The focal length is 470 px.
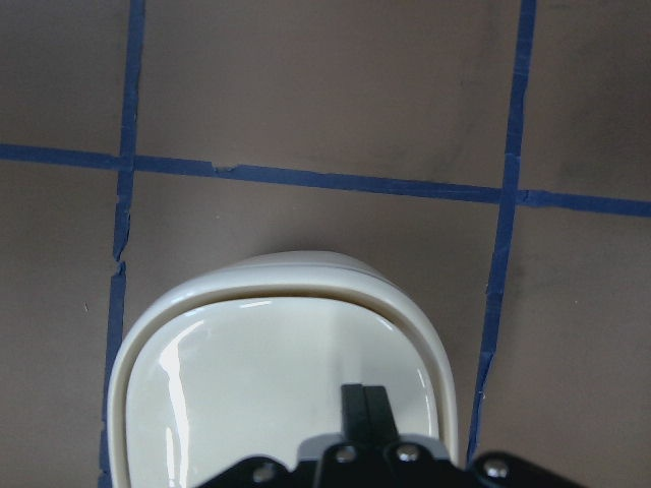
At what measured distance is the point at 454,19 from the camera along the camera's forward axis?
0.291 m

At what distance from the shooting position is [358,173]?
0.981 feet

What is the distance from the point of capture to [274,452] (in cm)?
17.8

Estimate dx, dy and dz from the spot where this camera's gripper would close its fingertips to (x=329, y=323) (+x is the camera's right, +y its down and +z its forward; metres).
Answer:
(-0.012, -0.031, 0.006)

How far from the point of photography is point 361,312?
165 millimetres

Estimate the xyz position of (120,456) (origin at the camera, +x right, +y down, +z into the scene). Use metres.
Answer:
(-0.079, 0.081, 0.175)

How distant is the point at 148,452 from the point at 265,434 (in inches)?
1.75

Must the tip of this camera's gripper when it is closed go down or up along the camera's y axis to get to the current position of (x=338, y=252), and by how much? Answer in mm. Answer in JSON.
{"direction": "up", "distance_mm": 52}

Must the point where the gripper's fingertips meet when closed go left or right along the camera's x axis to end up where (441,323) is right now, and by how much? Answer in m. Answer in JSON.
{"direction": "right", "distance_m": 0.061}

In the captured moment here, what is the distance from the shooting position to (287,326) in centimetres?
16.6

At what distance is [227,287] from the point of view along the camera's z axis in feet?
0.538

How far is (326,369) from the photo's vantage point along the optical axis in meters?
0.170

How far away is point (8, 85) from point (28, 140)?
36mm

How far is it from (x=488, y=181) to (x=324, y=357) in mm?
183

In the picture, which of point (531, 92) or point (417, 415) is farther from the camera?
point (531, 92)

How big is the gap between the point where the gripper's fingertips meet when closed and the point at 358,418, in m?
0.028

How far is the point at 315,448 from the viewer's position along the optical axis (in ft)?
0.581

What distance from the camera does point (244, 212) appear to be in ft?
0.988

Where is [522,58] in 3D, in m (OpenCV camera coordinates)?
(0.119, -0.114, 0.292)

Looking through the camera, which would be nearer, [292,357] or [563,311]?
[292,357]

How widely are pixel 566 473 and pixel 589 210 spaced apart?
0.576 ft

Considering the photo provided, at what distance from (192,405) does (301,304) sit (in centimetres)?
5.6

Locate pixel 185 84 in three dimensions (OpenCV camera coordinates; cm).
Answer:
(-9.2, -9.8, 29.5)

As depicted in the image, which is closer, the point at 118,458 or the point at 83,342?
the point at 118,458

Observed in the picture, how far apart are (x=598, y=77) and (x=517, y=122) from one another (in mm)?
57
